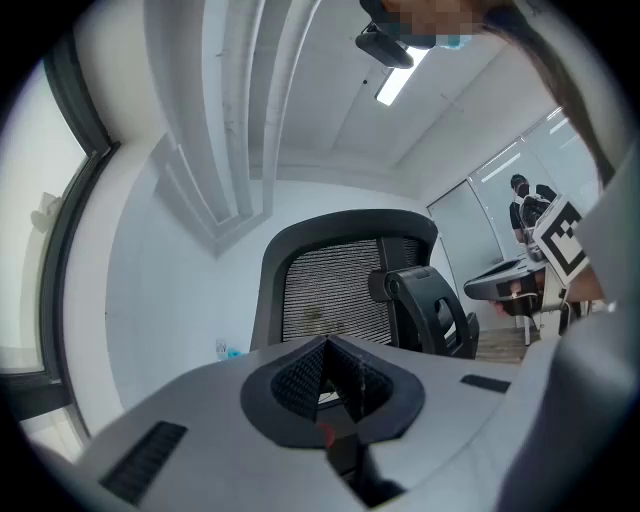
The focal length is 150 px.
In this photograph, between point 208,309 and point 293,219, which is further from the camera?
point 293,219

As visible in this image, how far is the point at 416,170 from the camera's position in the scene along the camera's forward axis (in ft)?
6.150

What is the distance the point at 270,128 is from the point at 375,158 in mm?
1655

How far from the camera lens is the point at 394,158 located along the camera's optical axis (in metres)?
1.780

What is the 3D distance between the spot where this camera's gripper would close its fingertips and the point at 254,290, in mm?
1154

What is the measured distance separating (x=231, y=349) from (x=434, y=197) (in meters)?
3.344

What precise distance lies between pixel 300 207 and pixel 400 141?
1537mm

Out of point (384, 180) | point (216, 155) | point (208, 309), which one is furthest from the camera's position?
point (384, 180)

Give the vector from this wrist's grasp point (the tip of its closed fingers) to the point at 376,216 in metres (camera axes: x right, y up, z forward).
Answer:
(0.051, 0.096, 0.042)

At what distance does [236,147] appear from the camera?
66.0 centimetres

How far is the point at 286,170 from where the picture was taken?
1.575 metres

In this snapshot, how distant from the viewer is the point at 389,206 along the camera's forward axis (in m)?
1.937

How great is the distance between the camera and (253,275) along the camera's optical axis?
114.6cm

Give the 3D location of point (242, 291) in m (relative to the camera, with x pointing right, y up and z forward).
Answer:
(-0.607, -0.270, 1.077)

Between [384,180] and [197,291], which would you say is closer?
[197,291]

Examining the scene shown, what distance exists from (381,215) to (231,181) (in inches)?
43.30

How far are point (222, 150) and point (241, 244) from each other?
0.735 meters

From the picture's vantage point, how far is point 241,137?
0.612 meters

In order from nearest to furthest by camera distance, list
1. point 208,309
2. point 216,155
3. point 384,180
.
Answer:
1. point 216,155
2. point 208,309
3. point 384,180

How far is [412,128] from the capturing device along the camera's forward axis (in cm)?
129.1

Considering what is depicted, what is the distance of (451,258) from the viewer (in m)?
1.999

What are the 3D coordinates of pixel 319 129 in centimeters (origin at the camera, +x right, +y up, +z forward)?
(-1.5, 129.3, 126.4)

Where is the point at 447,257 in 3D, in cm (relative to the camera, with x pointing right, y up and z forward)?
(207.6, -1.4, 205.3)

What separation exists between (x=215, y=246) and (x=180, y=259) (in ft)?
1.454

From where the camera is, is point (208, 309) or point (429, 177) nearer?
point (208, 309)

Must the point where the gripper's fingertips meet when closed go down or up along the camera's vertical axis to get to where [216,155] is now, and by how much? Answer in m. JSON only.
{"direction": "up", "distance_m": 0.629}

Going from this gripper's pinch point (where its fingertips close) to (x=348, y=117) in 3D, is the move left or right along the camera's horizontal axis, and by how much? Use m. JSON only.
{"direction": "right", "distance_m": 0.264}
